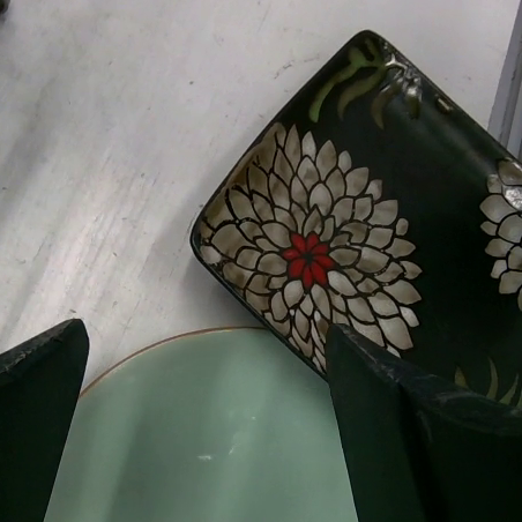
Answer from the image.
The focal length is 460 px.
Q: Should someone behind the camera, looking the same way, grab the black floral square plate seen at (373,214) with their right or left hand if they want to reach across their body?
A: Left
Q: If the robot kept only the left half of the image, would the part of the black floral square plate seen at (373,214) still be visible?
A: No
